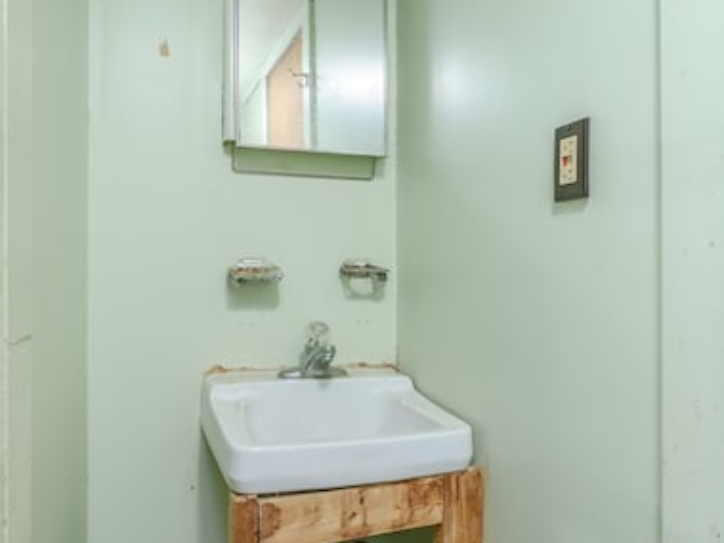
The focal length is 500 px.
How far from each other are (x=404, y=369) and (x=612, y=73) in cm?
88

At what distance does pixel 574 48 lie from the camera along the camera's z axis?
0.74 meters

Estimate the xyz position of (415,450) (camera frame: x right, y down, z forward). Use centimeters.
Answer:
(9, 31, 88)

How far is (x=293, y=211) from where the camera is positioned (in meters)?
1.32

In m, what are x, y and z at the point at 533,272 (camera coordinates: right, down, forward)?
(0.28, 0.00, 0.82)

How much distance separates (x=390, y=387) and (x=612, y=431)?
0.63 m

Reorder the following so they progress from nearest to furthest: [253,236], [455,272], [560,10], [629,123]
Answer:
1. [629,123]
2. [560,10]
3. [455,272]
4. [253,236]

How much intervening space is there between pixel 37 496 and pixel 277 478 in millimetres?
338

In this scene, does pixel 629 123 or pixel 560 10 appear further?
pixel 560 10

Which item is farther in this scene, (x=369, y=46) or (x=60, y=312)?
(x=369, y=46)

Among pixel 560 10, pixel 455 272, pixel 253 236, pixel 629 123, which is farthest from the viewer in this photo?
pixel 253 236

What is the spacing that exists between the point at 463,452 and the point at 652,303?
17.8 inches

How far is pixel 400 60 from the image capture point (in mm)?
1382

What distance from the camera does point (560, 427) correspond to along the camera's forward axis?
75 cm

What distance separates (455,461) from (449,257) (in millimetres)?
418

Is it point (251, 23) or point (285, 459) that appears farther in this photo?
point (251, 23)

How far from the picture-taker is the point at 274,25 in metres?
1.25

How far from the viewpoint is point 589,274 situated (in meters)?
0.71

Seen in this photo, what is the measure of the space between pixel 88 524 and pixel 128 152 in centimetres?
87

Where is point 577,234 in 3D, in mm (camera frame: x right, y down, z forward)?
(310, -54, 732)

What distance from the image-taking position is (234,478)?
0.82 metres

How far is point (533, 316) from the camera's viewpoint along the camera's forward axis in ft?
2.67

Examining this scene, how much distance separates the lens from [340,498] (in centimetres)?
84
